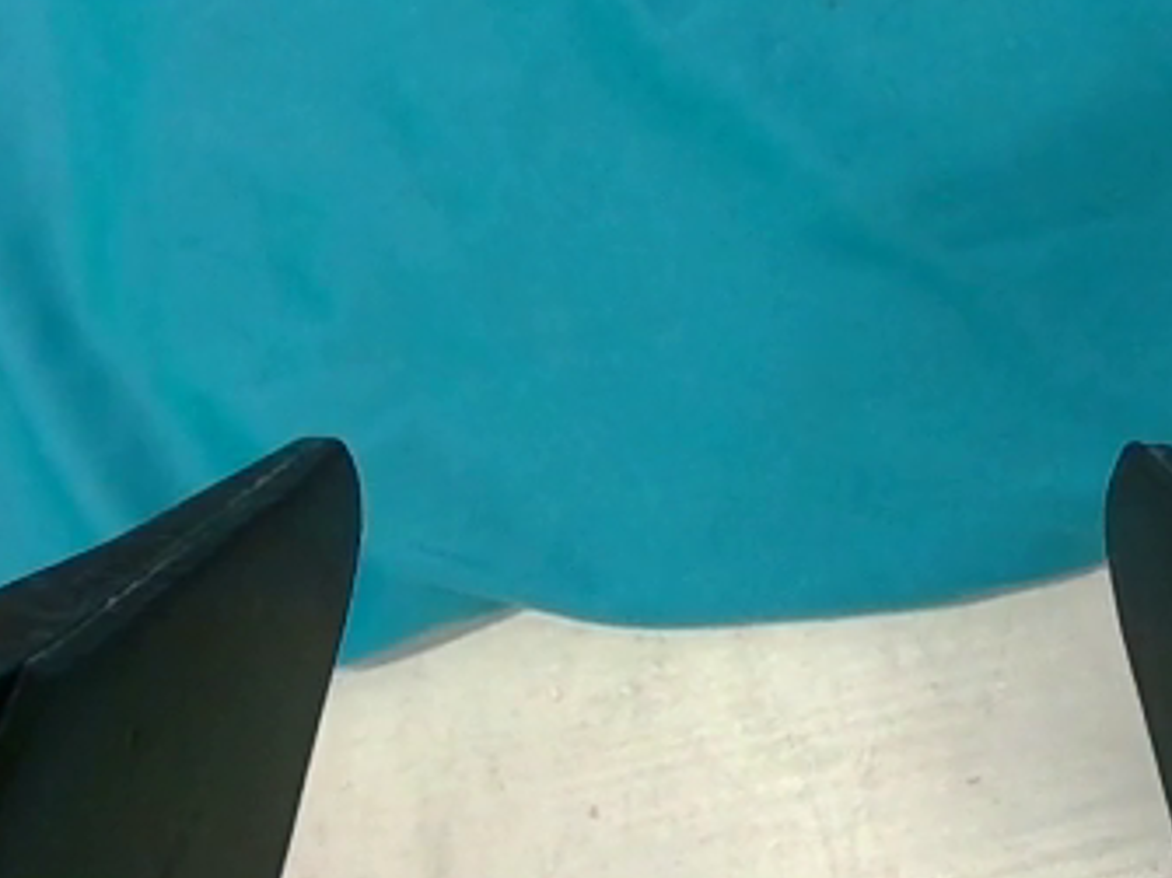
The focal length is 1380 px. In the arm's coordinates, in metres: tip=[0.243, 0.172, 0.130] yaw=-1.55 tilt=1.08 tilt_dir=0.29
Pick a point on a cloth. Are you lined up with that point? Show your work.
Cloth: pixel (757, 5)
Spot straight below the gripper: (1012, 468)
Offset right in the image ≈ -0.055 m
Offset up in the image ≈ 0.102 m
Image right, in the arm's axes = (cos(yaw), sin(yaw)) = (cos(-1.55), sin(-1.55)) = (0.021, -1.000)
Image up, in the arm's axes = (-sin(yaw), cos(yaw)) = (1.000, 0.021)
Move = offset right · image right + offset up · image up = -0.055 · (0.021, -1.000) + 0.102 · (1.000, 0.021) = (0.101, 0.057) m
Target = tip + move = (0.243, 0.172) + (0.101, 0.057) = (0.344, 0.229) m
Length of the move = √(0.101² + 0.057²) = 0.116 m
Lined up (within 0.02 m)? 0.116 ≥ 0.02, so no
